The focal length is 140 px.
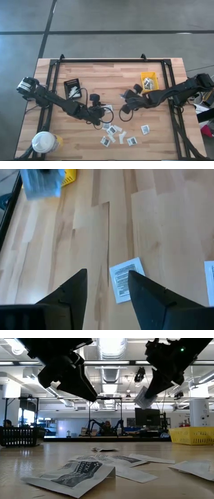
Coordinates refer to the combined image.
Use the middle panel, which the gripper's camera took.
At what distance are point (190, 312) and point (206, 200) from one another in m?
0.218

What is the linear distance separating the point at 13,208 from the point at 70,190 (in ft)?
0.829

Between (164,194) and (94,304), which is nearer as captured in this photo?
(94,304)

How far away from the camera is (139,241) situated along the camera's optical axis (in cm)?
23.3

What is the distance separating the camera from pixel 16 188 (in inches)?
19.50

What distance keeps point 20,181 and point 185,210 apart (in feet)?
1.850

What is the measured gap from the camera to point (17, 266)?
346 millimetres

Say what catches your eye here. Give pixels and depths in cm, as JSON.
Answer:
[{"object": "printed packet", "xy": [124, 279], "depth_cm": 21.8}]

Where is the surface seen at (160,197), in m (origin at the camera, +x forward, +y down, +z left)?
(0.246, -0.085, -0.088)

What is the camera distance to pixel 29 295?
291mm

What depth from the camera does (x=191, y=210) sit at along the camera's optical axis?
0.217 metres

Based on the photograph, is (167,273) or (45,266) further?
(45,266)

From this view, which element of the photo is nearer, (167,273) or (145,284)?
(145,284)

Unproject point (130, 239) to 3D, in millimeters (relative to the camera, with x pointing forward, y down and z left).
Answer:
(240, -16, -38)

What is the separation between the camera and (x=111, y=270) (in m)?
0.233

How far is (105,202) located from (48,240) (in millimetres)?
159

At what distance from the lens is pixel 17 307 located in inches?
1.33

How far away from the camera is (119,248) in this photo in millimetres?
244
